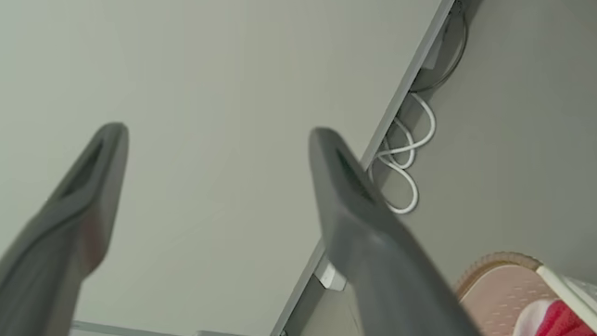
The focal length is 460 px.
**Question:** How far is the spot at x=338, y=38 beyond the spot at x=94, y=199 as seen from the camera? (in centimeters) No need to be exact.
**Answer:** 62

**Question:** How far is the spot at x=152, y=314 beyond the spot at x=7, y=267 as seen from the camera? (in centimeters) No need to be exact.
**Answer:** 84

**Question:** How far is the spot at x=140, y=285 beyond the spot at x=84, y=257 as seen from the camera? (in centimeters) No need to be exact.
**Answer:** 78

